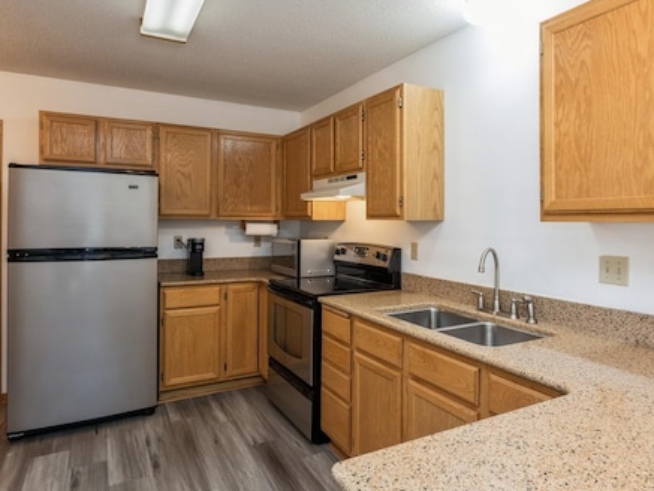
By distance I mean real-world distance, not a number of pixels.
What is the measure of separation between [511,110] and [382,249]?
1282 mm

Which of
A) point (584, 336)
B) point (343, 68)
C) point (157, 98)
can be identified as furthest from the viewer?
point (157, 98)

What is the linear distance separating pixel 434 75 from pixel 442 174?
2.11 feet

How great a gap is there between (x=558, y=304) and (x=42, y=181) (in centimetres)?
311

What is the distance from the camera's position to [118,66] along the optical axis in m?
3.18

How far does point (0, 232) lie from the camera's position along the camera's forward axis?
3374 mm

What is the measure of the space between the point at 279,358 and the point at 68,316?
1426 millimetres

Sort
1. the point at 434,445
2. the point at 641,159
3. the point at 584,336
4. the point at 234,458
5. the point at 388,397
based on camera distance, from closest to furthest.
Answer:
1. the point at 434,445
2. the point at 641,159
3. the point at 584,336
4. the point at 388,397
5. the point at 234,458

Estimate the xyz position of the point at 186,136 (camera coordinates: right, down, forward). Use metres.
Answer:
(-1.18, -0.92, 3.63)

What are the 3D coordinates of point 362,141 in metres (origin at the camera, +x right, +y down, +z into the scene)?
(0.25, -0.71, 2.88)

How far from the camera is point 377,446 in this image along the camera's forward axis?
2.30m

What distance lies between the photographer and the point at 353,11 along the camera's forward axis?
7.56ft

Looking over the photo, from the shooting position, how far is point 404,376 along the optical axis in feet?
6.80

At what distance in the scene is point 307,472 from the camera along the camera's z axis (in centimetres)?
248

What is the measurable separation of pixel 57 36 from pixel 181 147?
3.76 feet

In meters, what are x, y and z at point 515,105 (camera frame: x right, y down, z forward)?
(0.98, -0.73, 2.17)

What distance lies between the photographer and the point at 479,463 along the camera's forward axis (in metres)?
0.88

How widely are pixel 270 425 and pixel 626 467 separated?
8.21 feet

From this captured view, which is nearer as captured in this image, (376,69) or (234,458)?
(234,458)

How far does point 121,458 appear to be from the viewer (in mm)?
2625

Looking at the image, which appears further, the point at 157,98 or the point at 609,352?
the point at 157,98

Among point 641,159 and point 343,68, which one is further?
point 343,68

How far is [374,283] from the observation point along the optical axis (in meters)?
3.11
